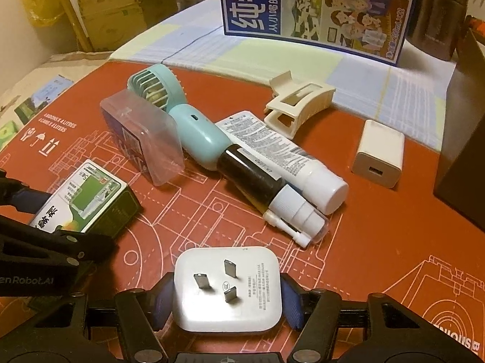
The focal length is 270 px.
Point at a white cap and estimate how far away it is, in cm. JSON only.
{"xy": [289, 204], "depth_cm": 17.3}
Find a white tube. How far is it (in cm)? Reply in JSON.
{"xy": [319, 185], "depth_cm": 17.5}
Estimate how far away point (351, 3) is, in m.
0.252
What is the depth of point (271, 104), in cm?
21.7
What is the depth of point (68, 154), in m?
0.252
